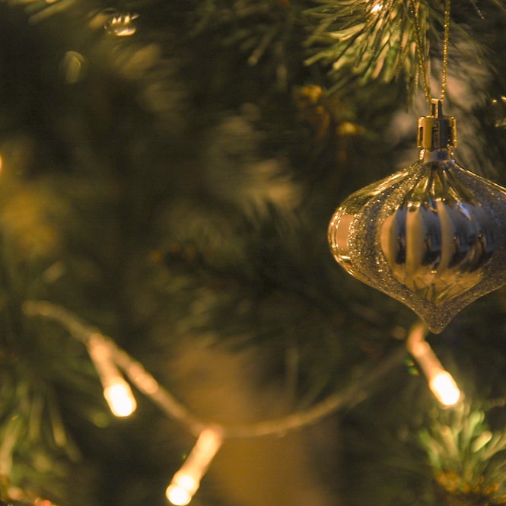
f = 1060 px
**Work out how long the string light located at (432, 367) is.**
3.4 cm

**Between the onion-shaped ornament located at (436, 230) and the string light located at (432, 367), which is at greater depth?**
the string light

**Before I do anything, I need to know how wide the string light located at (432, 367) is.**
0.8 cm

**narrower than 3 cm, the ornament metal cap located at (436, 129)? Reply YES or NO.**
YES

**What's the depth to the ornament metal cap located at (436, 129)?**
32.0 cm

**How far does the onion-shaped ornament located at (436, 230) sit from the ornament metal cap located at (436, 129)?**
3.4 cm

